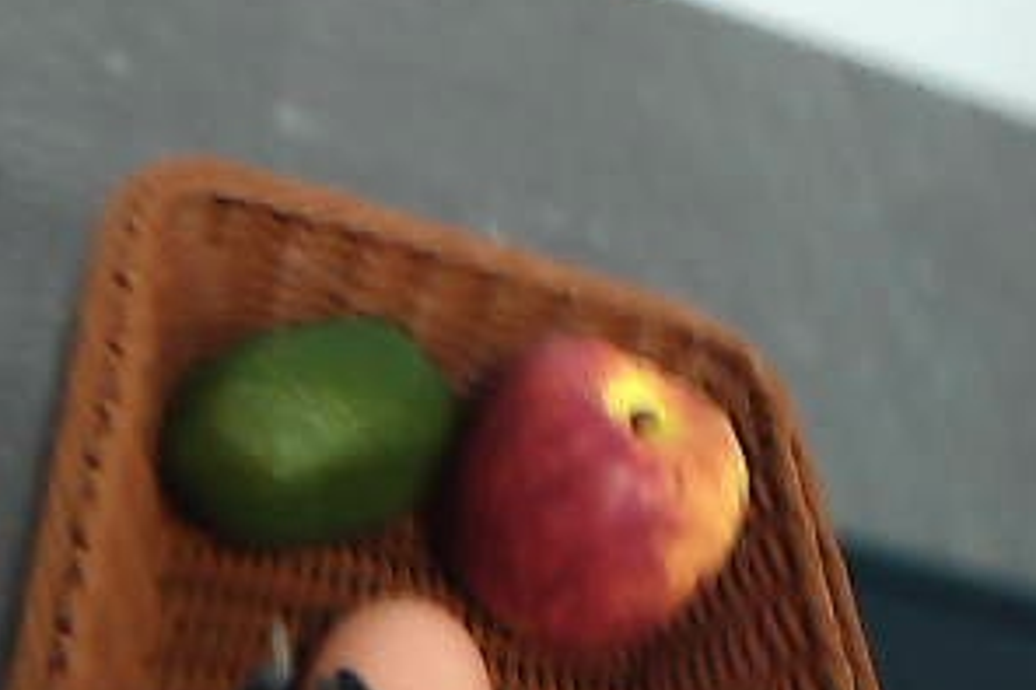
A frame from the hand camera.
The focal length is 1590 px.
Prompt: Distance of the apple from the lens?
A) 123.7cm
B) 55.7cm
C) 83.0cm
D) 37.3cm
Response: D

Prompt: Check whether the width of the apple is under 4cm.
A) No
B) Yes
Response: A

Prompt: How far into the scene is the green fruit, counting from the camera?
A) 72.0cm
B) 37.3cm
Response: B

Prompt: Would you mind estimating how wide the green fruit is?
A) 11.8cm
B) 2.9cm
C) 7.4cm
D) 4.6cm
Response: C

